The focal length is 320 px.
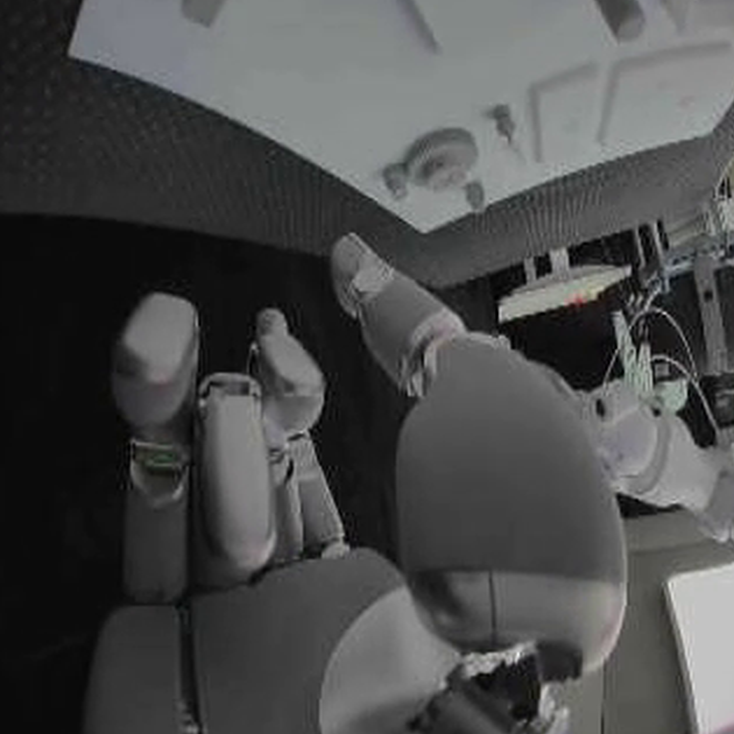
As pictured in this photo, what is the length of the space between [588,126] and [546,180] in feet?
0.353

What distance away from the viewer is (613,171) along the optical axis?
0.292 meters

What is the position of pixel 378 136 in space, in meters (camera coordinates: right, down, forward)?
(0.010, -0.133, 0.202)

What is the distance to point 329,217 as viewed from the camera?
12.40 inches

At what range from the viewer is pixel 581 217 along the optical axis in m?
0.447

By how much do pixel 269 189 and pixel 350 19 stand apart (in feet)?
0.473

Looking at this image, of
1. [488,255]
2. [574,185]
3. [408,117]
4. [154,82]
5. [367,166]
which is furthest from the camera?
[488,255]

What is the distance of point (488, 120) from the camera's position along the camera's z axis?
0.659 feet

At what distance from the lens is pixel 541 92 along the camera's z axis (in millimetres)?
166

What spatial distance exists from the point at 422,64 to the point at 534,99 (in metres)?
0.093

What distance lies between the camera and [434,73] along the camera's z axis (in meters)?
0.153

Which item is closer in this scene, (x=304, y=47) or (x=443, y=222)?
(x=304, y=47)

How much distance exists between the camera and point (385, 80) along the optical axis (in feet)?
0.505

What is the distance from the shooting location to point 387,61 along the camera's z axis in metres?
0.141

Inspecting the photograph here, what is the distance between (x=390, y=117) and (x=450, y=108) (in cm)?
4.3

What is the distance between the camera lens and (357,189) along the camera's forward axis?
0.276 meters

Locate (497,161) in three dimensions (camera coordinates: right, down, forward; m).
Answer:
(0.126, -0.156, 0.262)

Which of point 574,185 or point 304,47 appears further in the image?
point 574,185

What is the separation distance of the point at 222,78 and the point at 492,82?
16.3 centimetres

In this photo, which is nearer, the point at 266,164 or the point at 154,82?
the point at 154,82

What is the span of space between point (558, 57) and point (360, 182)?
0.576 feet

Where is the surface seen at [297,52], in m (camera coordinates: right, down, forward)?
(-0.033, -0.125, 0.123)

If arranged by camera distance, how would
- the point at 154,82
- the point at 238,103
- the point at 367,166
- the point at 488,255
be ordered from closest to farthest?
the point at 154,82
the point at 238,103
the point at 367,166
the point at 488,255
